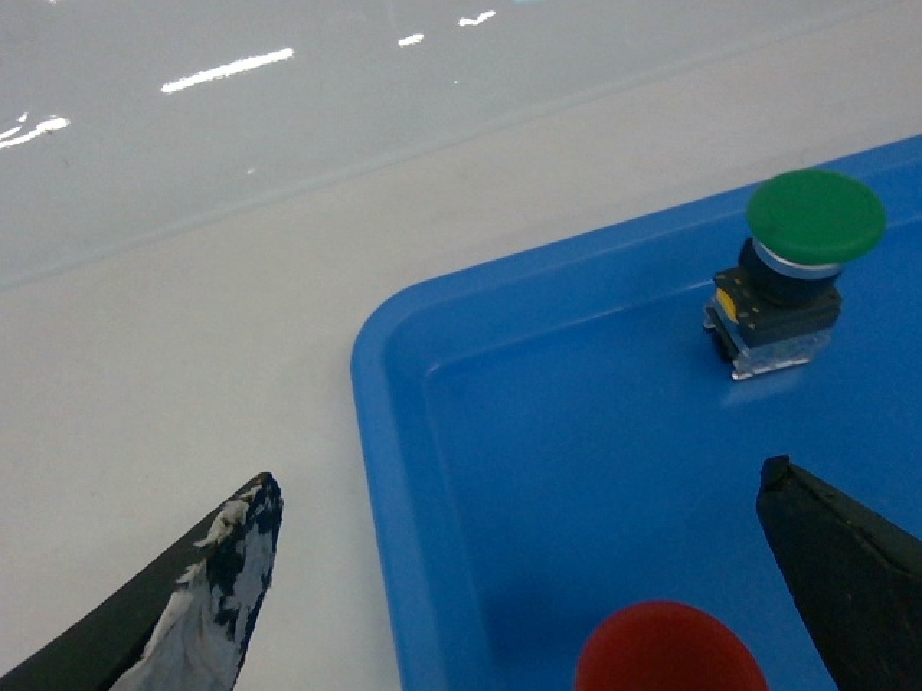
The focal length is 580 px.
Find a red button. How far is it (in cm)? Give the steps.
Position in the image: (670, 651)
Endpoints: (585, 645), (745, 645)
Apparent span = 745 - 585 = 160 px
Physical span: about 3.1 cm
Distance from the camera = focal length * physical span / apparent span = 580 * 3.1 / 160 = 11.2 cm
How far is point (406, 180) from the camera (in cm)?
33.0
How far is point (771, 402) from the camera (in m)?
0.217
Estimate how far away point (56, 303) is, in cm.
31.5
